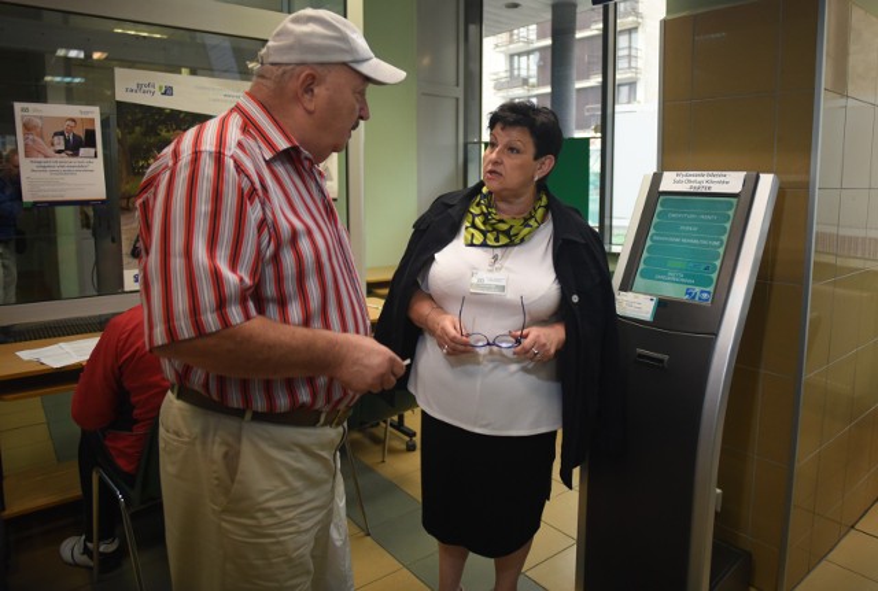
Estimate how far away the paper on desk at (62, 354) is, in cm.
244.1
